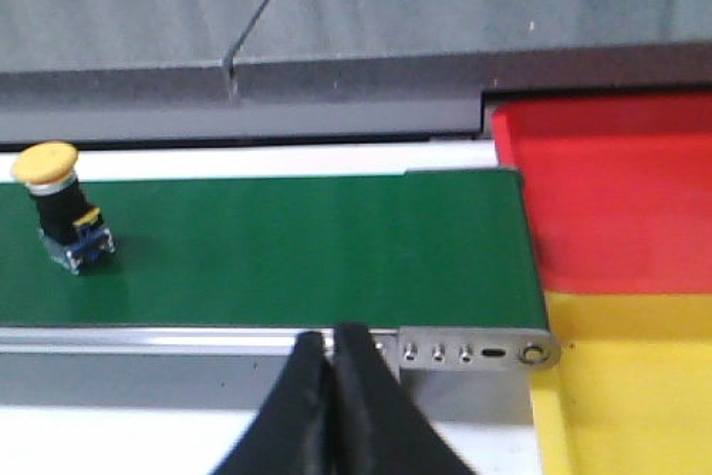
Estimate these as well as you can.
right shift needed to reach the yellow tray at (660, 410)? yes
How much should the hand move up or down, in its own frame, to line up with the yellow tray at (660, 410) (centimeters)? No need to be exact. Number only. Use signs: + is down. 18
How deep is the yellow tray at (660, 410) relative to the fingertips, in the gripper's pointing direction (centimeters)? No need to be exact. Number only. 22
